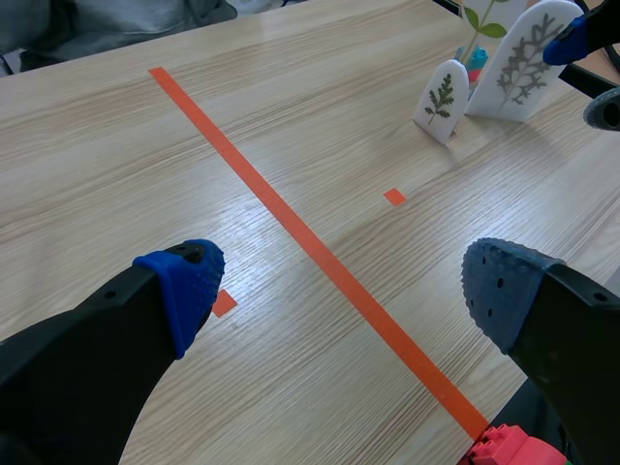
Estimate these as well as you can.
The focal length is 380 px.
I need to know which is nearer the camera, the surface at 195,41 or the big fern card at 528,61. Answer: big fern card at 528,61
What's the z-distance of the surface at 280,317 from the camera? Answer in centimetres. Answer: 32.4
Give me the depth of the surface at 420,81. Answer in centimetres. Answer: 55.3
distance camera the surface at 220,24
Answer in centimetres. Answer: 56.8
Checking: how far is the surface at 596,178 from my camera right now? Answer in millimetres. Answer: 483
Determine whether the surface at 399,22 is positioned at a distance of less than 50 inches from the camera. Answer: yes
